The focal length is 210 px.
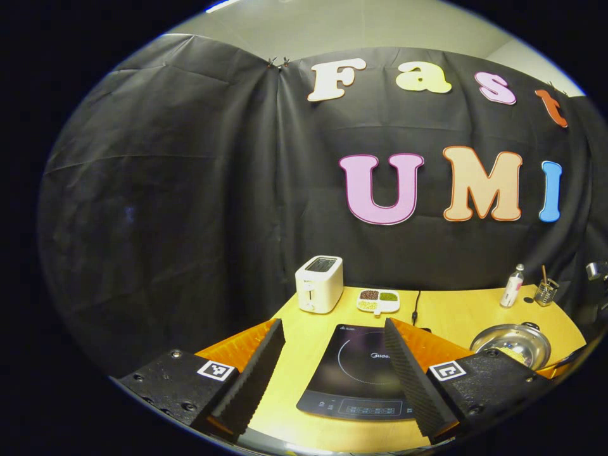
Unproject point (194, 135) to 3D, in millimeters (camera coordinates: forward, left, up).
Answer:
(583, 411, 370)

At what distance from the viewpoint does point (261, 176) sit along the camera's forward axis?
2.951ft

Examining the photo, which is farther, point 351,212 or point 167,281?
point 351,212

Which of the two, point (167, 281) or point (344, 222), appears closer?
point (167, 281)

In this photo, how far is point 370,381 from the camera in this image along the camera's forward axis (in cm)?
29.8

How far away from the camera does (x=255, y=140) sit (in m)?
0.884

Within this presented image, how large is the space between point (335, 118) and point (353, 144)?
16.7 cm

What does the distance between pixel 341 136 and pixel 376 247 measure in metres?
0.531

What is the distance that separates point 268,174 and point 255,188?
0.094m

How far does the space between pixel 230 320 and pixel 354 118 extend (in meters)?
1.125

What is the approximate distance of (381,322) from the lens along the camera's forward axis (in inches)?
21.60

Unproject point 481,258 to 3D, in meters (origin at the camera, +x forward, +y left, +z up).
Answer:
(0.553, -0.680, -0.135)

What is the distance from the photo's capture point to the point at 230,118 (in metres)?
0.724

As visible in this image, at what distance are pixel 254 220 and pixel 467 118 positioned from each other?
104.6 centimetres

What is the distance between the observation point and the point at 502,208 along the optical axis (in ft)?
1.550

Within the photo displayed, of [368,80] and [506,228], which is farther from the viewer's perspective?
[368,80]

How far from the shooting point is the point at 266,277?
949 millimetres

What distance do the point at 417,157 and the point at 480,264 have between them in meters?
0.542

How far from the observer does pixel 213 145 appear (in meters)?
0.678

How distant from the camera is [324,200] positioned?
81.8 cm

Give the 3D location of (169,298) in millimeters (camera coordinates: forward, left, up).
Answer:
(541, 472, -261)
